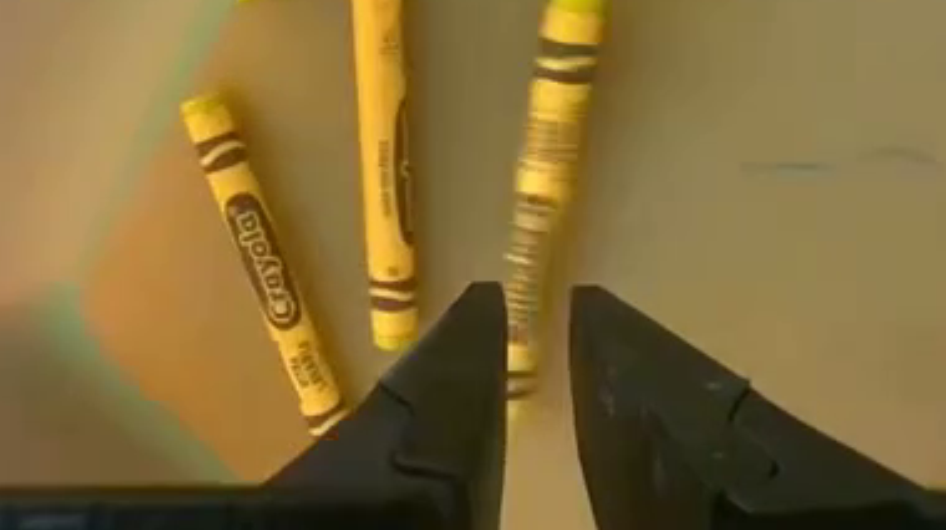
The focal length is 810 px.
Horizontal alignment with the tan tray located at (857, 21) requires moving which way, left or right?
right
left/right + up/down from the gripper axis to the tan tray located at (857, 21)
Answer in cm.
4.8 to the right, then 3.7 up
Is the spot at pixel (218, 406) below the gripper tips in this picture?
yes
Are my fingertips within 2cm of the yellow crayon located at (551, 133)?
no
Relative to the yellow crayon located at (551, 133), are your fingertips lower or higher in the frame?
lower
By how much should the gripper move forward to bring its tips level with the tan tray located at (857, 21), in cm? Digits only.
2.3
